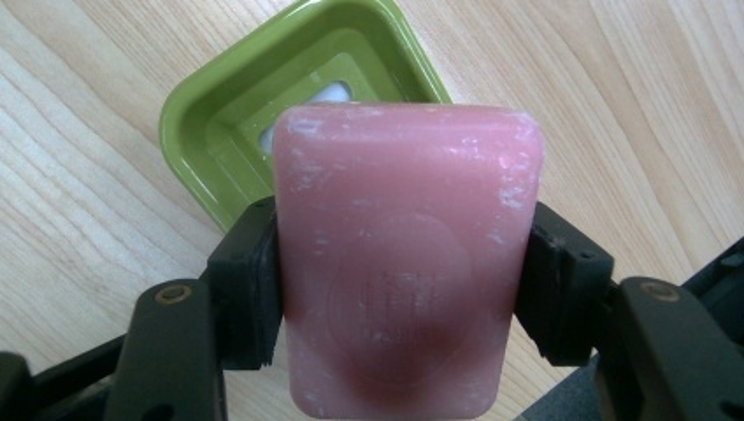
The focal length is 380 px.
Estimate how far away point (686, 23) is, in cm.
17.1
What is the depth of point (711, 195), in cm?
19.6
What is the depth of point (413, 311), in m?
0.079
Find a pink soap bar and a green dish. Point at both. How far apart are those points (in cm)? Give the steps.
Pink soap bar: at (406, 186), depth ≈ 7.1 cm
Green dish: at (332, 41), depth ≈ 13.9 cm
Offset across the image ≈ 6.1 cm
Depth offset = 13.9 − 7.1 = 6.8 cm
Straight-line distance = √(offset across the image² + depth offset²) = √(6.1² + 6.8²) = 9.1 cm
